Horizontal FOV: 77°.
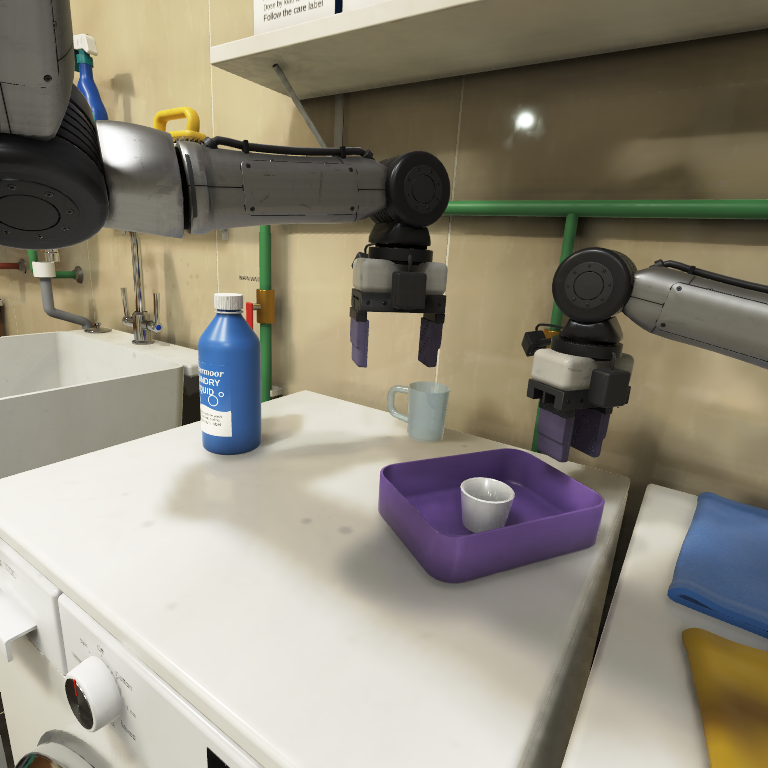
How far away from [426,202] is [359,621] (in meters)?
0.385

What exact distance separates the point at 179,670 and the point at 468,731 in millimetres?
192

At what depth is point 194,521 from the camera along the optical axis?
492mm

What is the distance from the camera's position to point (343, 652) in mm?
343

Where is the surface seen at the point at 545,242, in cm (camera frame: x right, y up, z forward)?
(24.2, 21.2, 72.1)

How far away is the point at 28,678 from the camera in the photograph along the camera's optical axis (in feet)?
1.706

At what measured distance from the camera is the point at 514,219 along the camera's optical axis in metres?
0.739

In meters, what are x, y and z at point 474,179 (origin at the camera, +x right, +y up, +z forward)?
(0.143, 0.324, 0.762)

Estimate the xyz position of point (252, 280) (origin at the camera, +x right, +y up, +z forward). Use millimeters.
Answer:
(-296, 233, 1083)

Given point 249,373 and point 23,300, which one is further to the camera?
point 23,300

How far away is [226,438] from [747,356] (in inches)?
22.65

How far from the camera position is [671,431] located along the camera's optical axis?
0.675 m

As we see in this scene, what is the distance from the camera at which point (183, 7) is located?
104.1cm

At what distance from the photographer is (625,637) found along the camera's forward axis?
0.373 m

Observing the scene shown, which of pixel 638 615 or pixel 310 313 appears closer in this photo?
pixel 638 615

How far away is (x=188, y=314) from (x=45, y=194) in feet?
3.164

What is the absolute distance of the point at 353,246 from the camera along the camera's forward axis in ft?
2.998

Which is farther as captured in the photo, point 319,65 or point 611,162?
point 319,65

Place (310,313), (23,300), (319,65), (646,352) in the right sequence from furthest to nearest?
1. (23,300)
2. (310,313)
3. (319,65)
4. (646,352)

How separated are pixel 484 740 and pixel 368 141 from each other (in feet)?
2.827

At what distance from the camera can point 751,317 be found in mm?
404

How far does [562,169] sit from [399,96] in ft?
1.020

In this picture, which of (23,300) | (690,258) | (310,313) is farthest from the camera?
(23,300)
